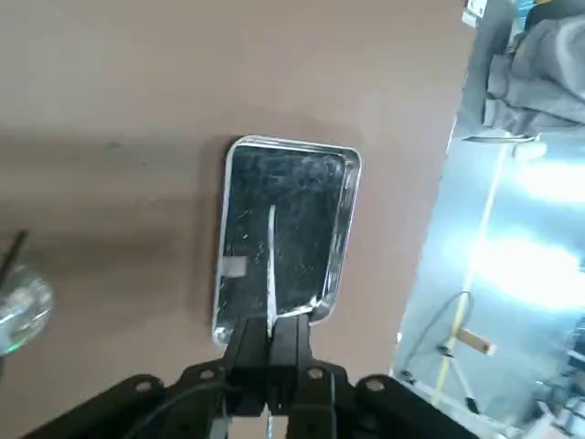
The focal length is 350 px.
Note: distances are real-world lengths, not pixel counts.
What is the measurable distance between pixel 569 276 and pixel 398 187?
492.8 cm

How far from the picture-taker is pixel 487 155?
242.0 centimetres

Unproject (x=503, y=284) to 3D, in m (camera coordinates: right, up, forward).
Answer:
(1.892, -0.561, 3.195)

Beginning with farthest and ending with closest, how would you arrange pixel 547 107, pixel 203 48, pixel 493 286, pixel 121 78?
pixel 493 286 → pixel 547 107 → pixel 203 48 → pixel 121 78

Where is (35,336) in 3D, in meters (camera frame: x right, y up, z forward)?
(-0.246, -0.107, 0.332)

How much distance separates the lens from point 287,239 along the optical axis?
1.580 feet

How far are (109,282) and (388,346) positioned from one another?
557 mm

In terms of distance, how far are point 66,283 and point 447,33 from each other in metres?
0.623

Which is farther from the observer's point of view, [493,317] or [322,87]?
[493,317]

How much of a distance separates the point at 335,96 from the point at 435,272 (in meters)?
2.207

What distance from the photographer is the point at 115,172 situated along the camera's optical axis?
1.093 ft

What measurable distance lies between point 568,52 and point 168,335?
143.9 cm

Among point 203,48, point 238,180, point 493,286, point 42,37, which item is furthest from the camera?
point 493,286

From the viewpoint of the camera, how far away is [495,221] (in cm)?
274.7

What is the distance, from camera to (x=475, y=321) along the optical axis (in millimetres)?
3043

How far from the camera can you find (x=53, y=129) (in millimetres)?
296

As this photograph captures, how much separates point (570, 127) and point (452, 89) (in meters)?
0.941

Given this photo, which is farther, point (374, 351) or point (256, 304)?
point (374, 351)

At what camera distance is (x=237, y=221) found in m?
0.427

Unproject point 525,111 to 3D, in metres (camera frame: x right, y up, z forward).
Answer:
(0.871, 0.425, 1.327)

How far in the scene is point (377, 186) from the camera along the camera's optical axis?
560mm

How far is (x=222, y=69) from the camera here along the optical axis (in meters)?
0.365

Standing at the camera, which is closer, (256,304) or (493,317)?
(256,304)
